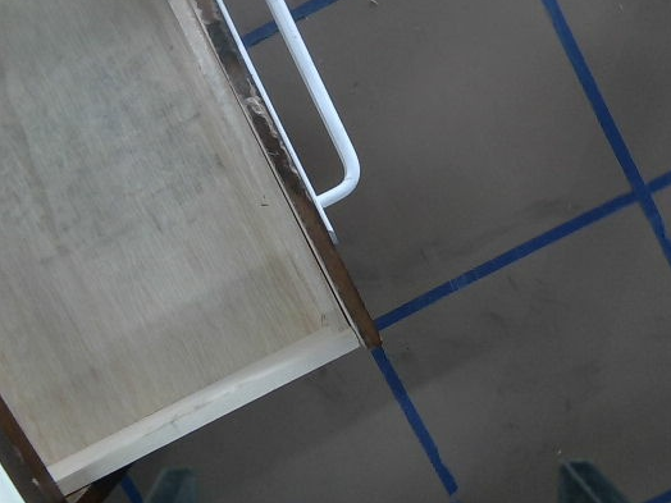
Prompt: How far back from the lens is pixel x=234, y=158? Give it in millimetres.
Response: Roughly 355 millimetres.

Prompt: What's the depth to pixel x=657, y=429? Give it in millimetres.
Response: Roughly 472 millimetres.

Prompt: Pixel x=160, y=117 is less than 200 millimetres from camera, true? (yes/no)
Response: No.

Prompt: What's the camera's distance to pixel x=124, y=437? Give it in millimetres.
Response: Roughly 334 millimetres.

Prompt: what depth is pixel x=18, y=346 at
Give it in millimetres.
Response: Roughly 349 millimetres.

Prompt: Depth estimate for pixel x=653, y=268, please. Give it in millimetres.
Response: Roughly 461 millimetres.

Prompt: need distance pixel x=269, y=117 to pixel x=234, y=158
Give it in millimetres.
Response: Roughly 70 millimetres.

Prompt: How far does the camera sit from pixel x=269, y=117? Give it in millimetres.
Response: Roughly 291 millimetres.

